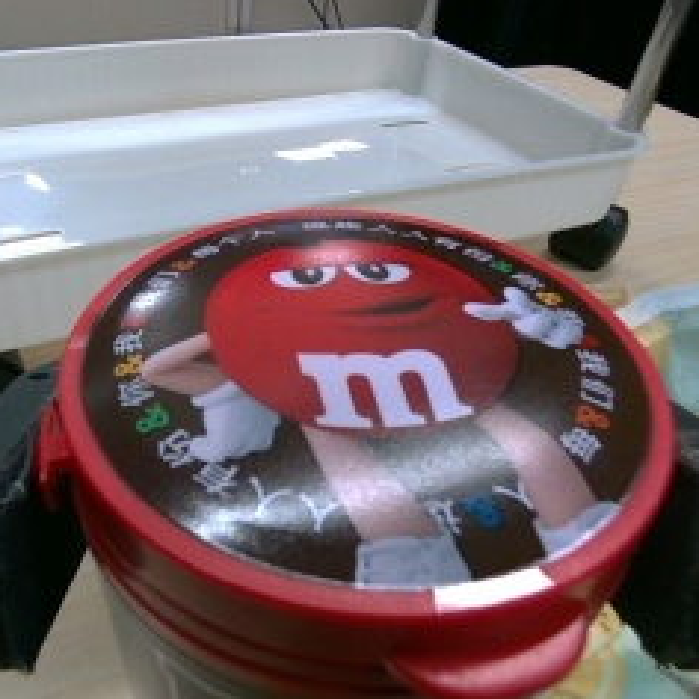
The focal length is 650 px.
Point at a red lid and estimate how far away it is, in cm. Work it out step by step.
Location: (368, 416)
Edges: (64, 399), (661, 494)
Apparent span = √((661 − 64)² + (494 − 399)²) = 605 px
Physical span ≈ 6.2 cm
Distance from the camera = focal length × physical span ÷ apparent span = 650 × 6.2 ÷ 605 = 6.7 cm
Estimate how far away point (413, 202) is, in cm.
24.4
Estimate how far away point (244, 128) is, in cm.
37.1
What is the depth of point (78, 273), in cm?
20.2
